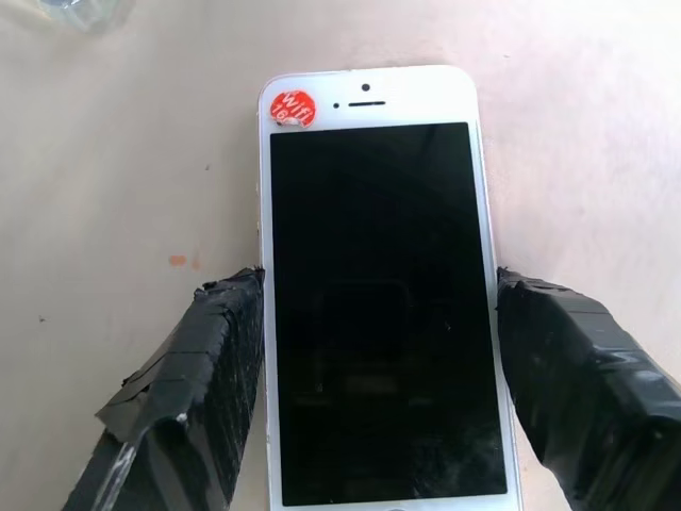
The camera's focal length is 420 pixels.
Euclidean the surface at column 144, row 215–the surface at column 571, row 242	11.2cm
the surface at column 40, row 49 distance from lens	11.9cm
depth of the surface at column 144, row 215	11.0cm
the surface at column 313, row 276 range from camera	9.7cm
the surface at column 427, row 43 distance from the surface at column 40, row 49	11.1cm
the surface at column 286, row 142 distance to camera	10.4cm
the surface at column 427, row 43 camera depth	12.0cm
